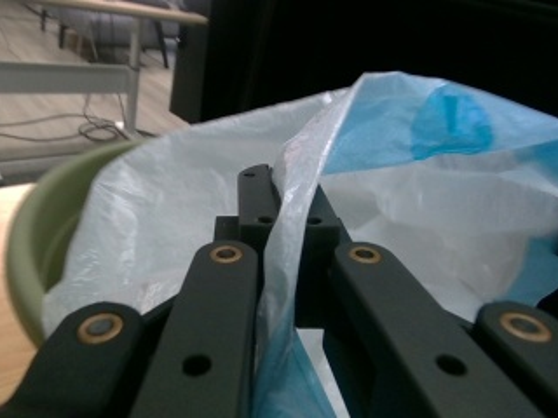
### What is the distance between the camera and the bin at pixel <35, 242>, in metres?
I'd say 0.150 metres.

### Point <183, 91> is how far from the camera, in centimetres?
Depth: 202.7 centimetres.

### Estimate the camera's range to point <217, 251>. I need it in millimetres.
78 millimetres from the camera.

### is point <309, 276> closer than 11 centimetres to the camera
Yep.

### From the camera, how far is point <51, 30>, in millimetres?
3539 millimetres.

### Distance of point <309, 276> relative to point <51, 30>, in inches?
Looks like 176.6 inches.

